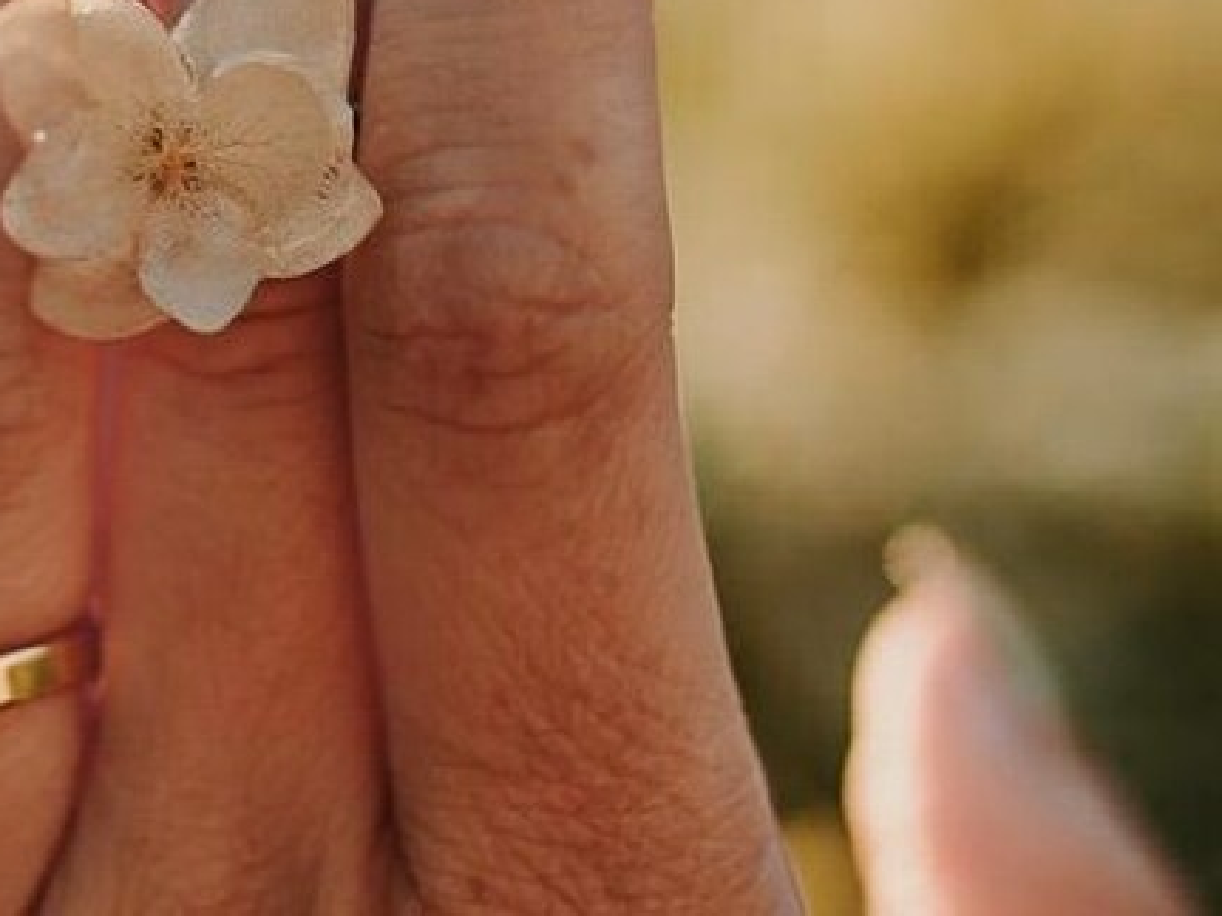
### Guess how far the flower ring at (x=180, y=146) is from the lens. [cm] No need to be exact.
24 centimeters.

